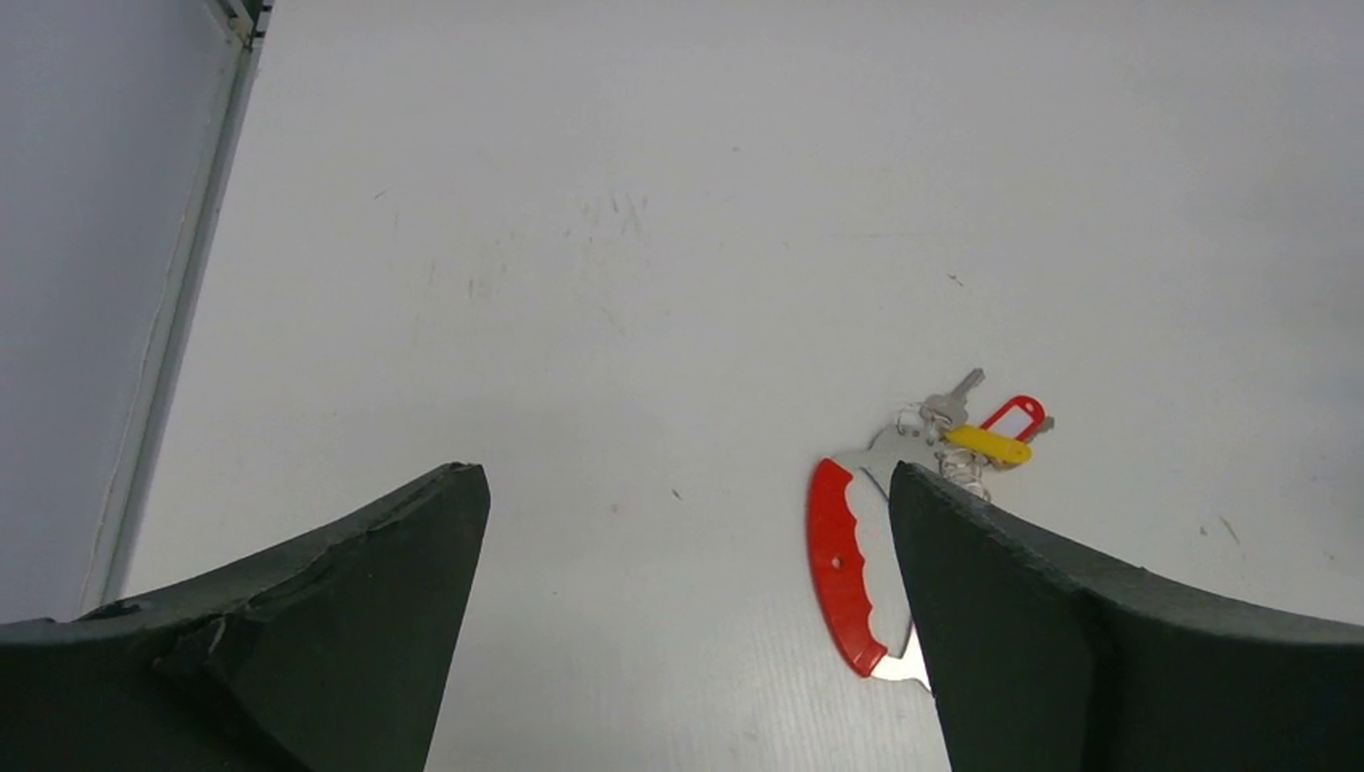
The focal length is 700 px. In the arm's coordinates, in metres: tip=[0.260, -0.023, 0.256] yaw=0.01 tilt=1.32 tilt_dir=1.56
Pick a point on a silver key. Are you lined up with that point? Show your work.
Silver key: pixel (944, 406)
Where the gripper would land if lowered vertically: (667, 623)
Offset right in the picture ~ 0.164 m
Offset up in the picture ~ 0.123 m
Picture right, in the arm's axes = (cos(yaw), sin(yaw)) = (cos(0.01), sin(0.01)) = (1.000, 0.010)
Picture up, in the arm's axes = (-sin(yaw), cos(yaw)) = (-0.010, 1.000)
Move = offset right * picture right + offset up * picture up = 0.164 * (1.000, 0.010) + 0.123 * (-0.010, 1.000) = (0.163, 0.125) m
New position = tip + move = (0.260, -0.023) + (0.163, 0.125) = (0.423, 0.102) m
Length of the move = sqrt(0.163**2 + 0.125**2) = 0.205 m
Lined up (within 0.02 m)? 0.205 >= 0.02, so no
